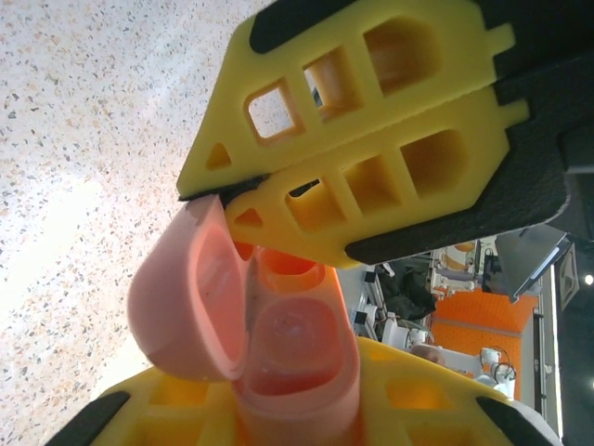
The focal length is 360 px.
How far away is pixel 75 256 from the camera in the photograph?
0.731ft

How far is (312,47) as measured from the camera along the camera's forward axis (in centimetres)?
5.8

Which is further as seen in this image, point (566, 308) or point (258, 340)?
point (566, 308)

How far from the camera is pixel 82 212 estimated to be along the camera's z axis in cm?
22.4

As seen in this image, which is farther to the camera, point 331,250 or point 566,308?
point 566,308

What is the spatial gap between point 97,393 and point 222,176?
0.248m

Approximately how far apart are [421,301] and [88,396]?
6.005 feet

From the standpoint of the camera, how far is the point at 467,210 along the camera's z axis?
0.064 metres

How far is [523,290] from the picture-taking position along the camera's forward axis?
0.747 metres

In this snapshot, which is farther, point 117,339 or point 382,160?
point 117,339

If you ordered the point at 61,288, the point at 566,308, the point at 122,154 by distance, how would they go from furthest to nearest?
the point at 566,308 > the point at 122,154 > the point at 61,288

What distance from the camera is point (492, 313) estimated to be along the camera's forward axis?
326.8cm

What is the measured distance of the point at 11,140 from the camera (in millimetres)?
186

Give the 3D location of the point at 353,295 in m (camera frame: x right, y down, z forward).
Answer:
(0.131, 0.171, 0.844)

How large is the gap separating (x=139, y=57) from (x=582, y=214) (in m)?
0.268

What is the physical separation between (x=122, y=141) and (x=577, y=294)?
4513 millimetres

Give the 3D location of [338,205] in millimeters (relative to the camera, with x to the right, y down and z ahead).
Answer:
(8, -3, 71)

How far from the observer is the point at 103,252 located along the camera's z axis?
0.789ft

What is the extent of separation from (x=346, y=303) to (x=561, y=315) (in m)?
3.614

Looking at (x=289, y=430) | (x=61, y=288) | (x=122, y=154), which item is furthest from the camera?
(x=122, y=154)

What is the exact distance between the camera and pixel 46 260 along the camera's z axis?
0.681ft

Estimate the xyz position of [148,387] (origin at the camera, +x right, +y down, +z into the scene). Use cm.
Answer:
(-2.7, 3.0, 6.5)
